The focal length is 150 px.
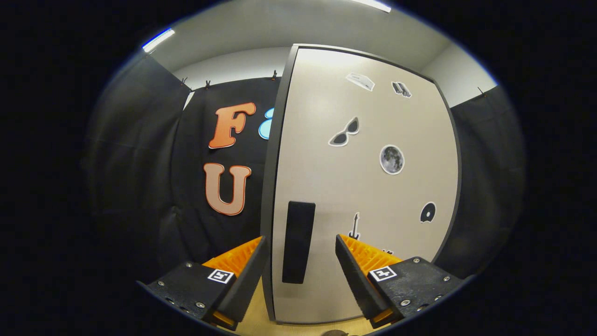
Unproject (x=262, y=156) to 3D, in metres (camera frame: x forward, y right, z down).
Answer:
(0.123, -0.034, -0.017)

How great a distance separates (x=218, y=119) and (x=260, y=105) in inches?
1.83

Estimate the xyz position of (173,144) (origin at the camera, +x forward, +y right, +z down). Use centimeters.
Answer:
(11.8, -14.0, -3.7)

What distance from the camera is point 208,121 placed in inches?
5.02

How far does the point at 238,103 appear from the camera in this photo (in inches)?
5.19

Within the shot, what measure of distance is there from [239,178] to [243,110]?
76 mm

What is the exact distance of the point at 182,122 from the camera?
0.123m

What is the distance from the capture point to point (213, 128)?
126mm

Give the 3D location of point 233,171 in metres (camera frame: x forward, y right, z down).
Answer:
(0.121, -0.060, -0.003)

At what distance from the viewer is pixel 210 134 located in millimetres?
126

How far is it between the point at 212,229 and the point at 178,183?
2.55 inches

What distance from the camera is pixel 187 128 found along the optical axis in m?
0.124

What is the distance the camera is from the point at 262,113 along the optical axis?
0.129 m

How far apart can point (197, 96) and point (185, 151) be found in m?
0.088

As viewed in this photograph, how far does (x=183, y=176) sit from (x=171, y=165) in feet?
0.072

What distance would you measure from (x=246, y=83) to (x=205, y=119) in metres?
0.067

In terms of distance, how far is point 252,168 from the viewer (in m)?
0.122

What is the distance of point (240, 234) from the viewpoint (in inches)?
4.60
